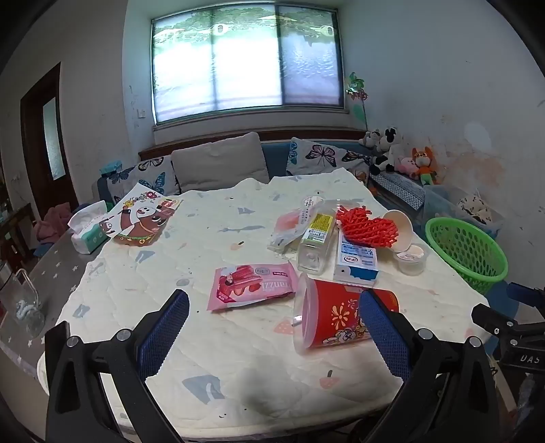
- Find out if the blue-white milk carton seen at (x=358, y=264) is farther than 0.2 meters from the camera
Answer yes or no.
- Yes.
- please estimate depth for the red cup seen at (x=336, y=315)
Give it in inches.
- 7.3 inches.
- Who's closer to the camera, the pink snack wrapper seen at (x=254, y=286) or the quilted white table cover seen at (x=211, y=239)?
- The pink snack wrapper.
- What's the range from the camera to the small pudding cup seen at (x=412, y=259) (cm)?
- 28.7 centimeters.
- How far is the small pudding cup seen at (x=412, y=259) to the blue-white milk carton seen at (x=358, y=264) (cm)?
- 10.8 centimeters.
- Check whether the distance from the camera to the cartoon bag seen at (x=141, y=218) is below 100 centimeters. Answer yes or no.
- Yes.
